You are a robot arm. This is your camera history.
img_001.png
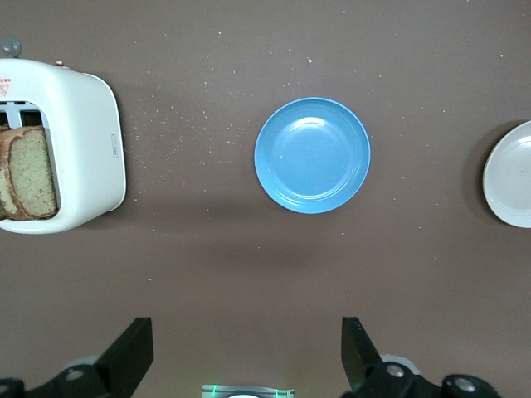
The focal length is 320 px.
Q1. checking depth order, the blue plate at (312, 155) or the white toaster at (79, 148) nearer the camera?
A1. Should be the white toaster.

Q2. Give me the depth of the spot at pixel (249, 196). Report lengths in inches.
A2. Roughly 23.1 in.

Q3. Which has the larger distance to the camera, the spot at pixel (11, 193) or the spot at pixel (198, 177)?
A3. Looks like the spot at pixel (198, 177).

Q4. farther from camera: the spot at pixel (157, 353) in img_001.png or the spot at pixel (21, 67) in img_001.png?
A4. The spot at pixel (157, 353) in img_001.png is the more distant one.

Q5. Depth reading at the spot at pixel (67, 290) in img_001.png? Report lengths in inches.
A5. It's about 24.4 in away.

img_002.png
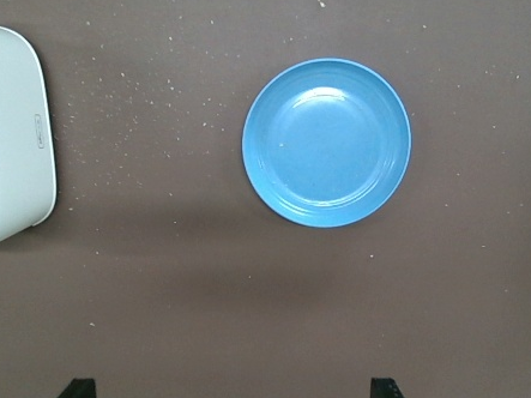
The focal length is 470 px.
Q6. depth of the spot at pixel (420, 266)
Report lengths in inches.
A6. That's 23.9 in.

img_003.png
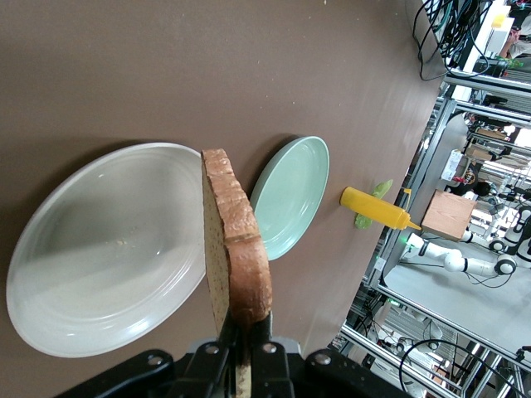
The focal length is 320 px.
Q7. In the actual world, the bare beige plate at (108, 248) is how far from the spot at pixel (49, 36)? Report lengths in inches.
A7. It's about 6.3 in.

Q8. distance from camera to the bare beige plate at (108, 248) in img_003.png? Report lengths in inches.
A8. I'd estimate 10.6 in.

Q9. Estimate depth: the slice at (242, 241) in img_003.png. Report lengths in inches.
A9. Around 5.7 in.

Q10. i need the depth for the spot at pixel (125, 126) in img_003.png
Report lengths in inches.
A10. Depth: 9.7 in.

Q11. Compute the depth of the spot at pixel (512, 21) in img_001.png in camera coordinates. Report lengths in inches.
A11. Roughly 20.8 in.

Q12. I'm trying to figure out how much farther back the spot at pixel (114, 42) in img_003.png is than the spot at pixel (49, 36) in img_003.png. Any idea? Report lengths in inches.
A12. The spot at pixel (114, 42) in img_003.png is farther by 1.2 in.

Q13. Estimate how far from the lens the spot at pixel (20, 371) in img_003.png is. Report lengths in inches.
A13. It's 10.1 in away.

